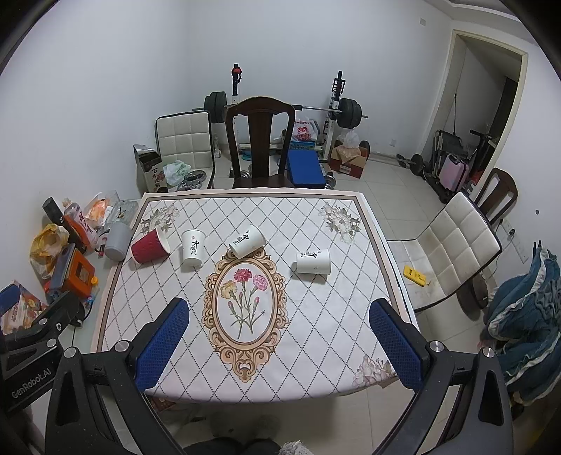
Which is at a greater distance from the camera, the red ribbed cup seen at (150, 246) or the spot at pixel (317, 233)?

The spot at pixel (317, 233) is further.

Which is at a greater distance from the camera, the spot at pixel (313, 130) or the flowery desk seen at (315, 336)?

The spot at pixel (313, 130) is further.

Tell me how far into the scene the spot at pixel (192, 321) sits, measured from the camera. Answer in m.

Roughly 0.486 m.

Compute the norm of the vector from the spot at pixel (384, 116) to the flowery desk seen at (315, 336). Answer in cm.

Roughly 275.2 cm.

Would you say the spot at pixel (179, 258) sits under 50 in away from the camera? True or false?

true

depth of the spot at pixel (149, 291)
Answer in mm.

Somewhere near 523 mm.

